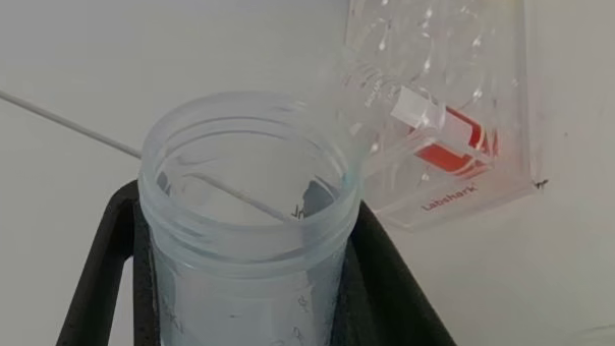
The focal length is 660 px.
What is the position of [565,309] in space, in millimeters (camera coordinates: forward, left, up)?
(333, -119, -65)

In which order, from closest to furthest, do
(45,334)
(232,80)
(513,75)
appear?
(45,334), (513,75), (232,80)

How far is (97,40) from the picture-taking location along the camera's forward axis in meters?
0.43

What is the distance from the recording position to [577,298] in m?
0.33

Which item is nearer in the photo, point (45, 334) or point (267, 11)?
point (45, 334)

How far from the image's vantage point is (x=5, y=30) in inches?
15.21

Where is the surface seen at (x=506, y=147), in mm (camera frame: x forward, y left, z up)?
(387, -105, 13)

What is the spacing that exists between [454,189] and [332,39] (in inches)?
9.82

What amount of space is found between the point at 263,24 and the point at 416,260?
0.23 m

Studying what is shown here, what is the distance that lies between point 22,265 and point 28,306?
0.02m

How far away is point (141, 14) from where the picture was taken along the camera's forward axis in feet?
1.50

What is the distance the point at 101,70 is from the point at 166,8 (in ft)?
0.27

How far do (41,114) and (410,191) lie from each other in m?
0.22

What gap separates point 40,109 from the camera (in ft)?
1.26

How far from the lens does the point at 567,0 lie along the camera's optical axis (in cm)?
42.1

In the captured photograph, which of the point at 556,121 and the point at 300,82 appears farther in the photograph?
the point at 300,82

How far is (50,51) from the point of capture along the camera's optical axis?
1.315ft

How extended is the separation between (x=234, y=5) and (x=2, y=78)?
0.676 feet

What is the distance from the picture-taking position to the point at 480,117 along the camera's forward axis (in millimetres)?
389

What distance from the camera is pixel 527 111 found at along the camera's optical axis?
399 millimetres

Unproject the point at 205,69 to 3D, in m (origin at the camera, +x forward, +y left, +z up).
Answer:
(0.478, 0.075, 0.075)

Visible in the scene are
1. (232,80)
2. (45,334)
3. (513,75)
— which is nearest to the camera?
(45,334)
